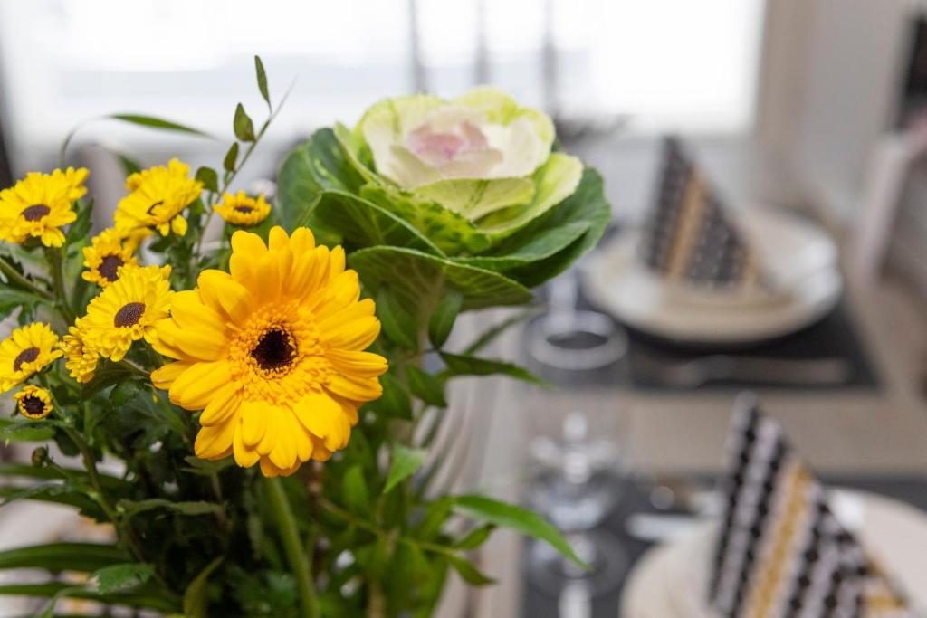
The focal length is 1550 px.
**What would a ruler say the silver cutlery at 747,371 is, lengthwise (meters)?**
0.20

**Estimate the actual length of the round white plate at 724,310. Give it in meters.**
0.25

**what depth is the black placemat at 788,347 at
Give it in meters.**
1.48

**How wide is the yellow gerbera daisy at 272,353, for grasping purposes (meters)?**
0.11

**Could a parallel gripper set to 0.04 m close around the silver cutlery at 747,371?**
yes

